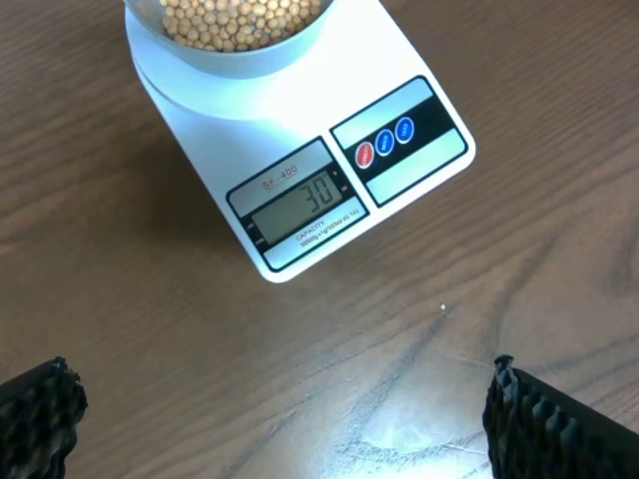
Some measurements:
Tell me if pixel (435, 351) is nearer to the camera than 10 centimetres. No
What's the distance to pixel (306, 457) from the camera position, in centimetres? It's about 25.1 centimetres away.
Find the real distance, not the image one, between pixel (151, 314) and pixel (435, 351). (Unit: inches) roughly 6.8 inches
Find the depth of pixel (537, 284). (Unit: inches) It's 10.7 inches away.
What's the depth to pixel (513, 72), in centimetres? Close to 29.3 centimetres.
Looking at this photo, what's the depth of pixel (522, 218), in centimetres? Depth: 27.8 centimetres.
